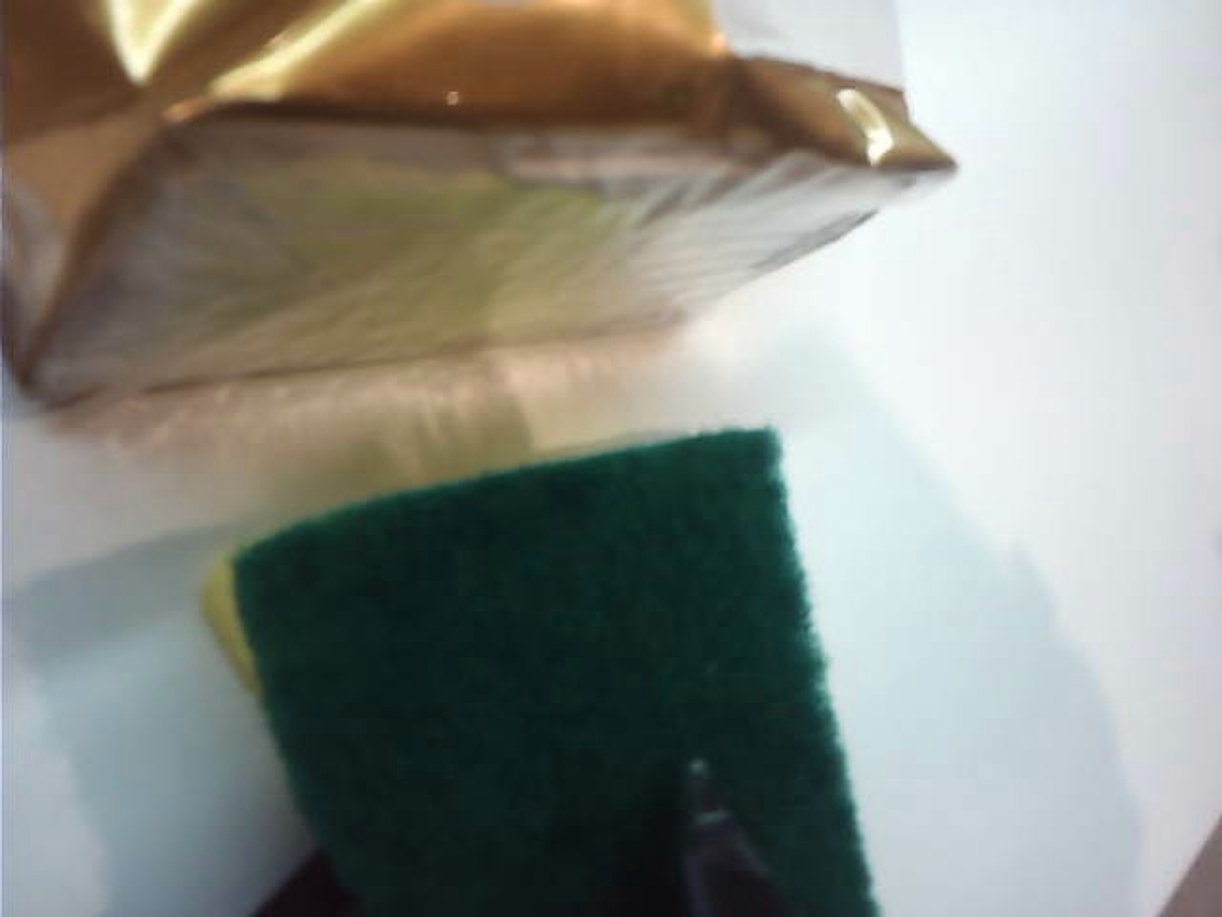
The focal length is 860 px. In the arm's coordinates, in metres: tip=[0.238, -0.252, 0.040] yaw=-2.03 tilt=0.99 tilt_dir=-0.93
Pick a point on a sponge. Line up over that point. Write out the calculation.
Sponge: at (554, 667)
Spot straight below the gripper: (542, 808)
Offset right in the picture ≈ -0.006 m
Offset up in the picture ≈ 0.014 m
Picture right, in the arm's axes = (cos(yaw), sin(yaw)) = (cos(-2.03), sin(-2.03)) = (-0.443, -0.896)
Picture up, in the arm's axes = (-sin(yaw), cos(yaw)) = (0.896, -0.443)
Move = offset right × picture right + offset up × picture up = -0.006 × (-0.443, -0.896) + 0.014 × (0.896, -0.443) = (0.015, -0.001) m
Goal = tip + move = (0.238, -0.252) + (0.015, -0.001) = (0.253, -0.253) m
Length of the move = √(0.015² + (-0.001)²) = 0.015 m
Already lined up (within 0.02 m)? 0.015 < 0.02, so yes
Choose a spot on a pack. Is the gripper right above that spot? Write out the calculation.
Pack: at (440, 209)
Spot straight below the gripper: (542, 808)
Offset right in the picture ≈ -0.028 m
Offset up in the picture ≈ 0.051 m
Picture right, in the arm's axes = (cos(yaw), sin(yaw)) = (cos(-2.03), sin(-2.03)) = (-0.443, -0.896)
Picture up, in the arm's axes = (-sin(yaw), cos(yaw)) = (0.896, -0.443)
Move = offset right × picture right + offset up × picture up = -0.028 × (-0.443, -0.896) + 0.051 × (0.896, -0.443) = (0.058, 0.002) m
Goal = tip + move = (0.238, -0.252) + (0.058, 0.002) = (0.296, -0.250) m
Length of the move = √(0.058² + 0.002²) = 0.058 m
Lined up (within 0.02 m)? 0.058 ≥ 0.02, so no
